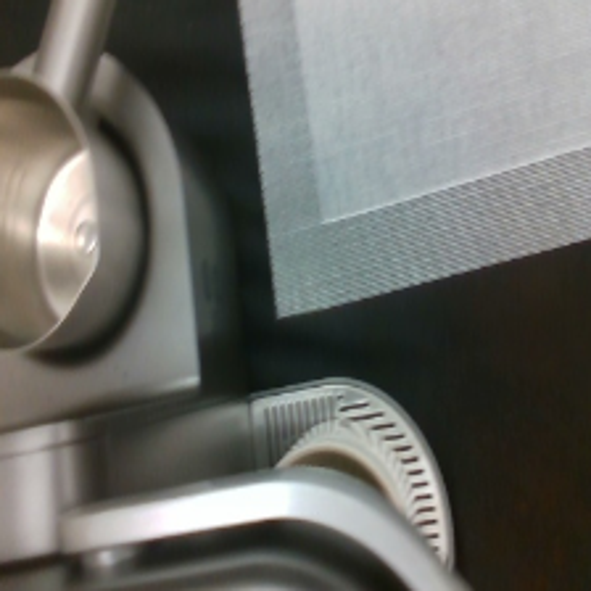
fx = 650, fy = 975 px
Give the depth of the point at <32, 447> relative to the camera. 8.5in
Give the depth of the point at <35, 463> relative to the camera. 8.4in
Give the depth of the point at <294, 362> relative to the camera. 18.6in
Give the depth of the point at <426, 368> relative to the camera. 18.1in
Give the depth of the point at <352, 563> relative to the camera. 6.9in
